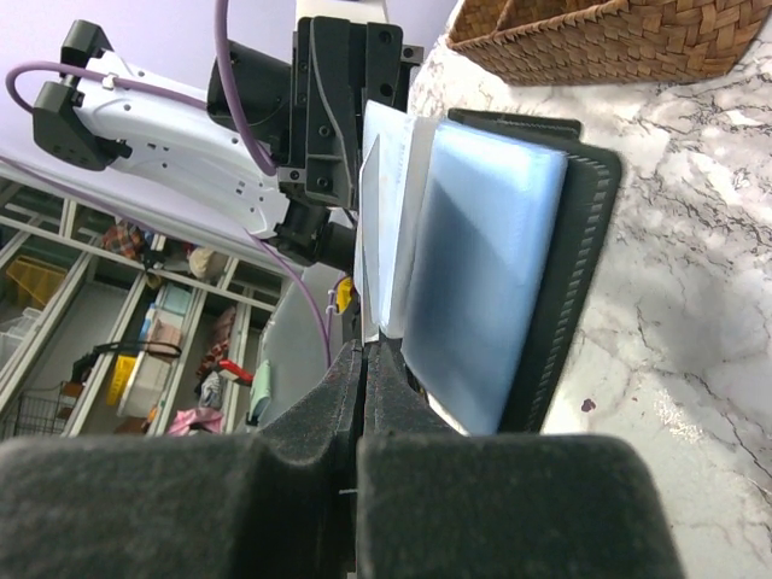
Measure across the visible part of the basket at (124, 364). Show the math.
True span ≈ 23.8 cm
Opposite edges: (114, 405), (127, 356)
Span in pixels = sqrt((127 - 114)^2 + (405 - 356)^2) = 51 px
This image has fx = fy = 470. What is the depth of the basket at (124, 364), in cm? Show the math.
Depth = focal length * true span / span in pixels = 470 * 23.8 / 51 = 219.3 cm
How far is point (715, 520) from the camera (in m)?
0.197
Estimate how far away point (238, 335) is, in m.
2.864
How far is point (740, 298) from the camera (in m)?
0.217
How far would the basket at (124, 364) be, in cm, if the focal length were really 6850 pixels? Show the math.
Depth = focal length * true span / span in pixels = 6850 * 23.8 / 51 = 3196.7 cm
